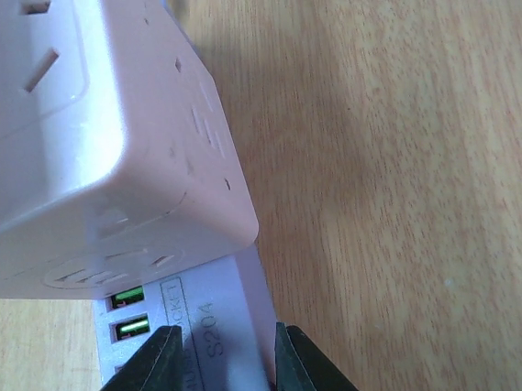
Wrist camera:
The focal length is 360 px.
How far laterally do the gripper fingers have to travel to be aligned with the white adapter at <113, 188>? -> 1.5 cm to the left
